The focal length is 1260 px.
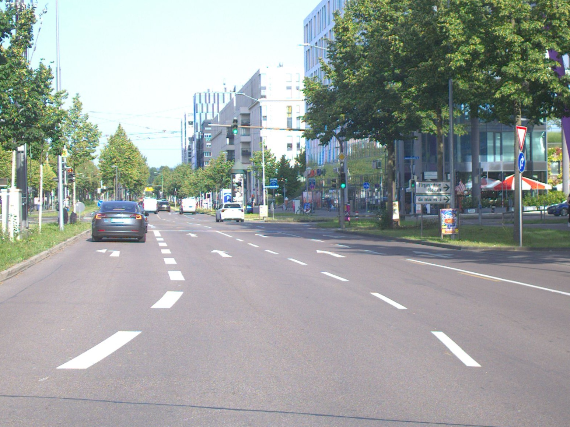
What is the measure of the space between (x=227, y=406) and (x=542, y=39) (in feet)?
102

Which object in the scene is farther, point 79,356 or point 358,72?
point 358,72

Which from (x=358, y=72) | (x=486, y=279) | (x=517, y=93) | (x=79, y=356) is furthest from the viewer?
(x=358, y=72)

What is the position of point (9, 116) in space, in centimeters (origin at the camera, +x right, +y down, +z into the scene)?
(-788, -275, 3595)

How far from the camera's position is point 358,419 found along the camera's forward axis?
8128 millimetres

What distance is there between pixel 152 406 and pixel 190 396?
581 millimetres

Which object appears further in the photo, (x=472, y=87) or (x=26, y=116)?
(x=472, y=87)

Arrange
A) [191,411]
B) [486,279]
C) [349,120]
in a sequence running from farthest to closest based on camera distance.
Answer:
[349,120] → [486,279] → [191,411]

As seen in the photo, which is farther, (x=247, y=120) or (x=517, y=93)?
(x=247, y=120)

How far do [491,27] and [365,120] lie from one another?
21718mm

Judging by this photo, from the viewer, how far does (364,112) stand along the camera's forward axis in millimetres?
58929

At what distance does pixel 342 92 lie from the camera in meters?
60.8

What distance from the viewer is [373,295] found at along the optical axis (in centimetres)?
1871

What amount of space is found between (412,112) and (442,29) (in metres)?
19.4

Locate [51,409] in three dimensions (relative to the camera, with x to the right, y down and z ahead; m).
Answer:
(-1.55, 1.29, 8.35)

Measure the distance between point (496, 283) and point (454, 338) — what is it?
340 inches

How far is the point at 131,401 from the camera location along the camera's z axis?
8.83 metres

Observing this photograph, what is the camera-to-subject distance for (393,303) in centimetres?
1723

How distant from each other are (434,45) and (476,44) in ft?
10.6

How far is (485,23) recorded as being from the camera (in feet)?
124

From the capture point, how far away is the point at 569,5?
126 ft

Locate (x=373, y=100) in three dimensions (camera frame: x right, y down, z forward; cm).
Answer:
(400, -510, 5747)

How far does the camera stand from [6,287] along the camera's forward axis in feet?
62.3
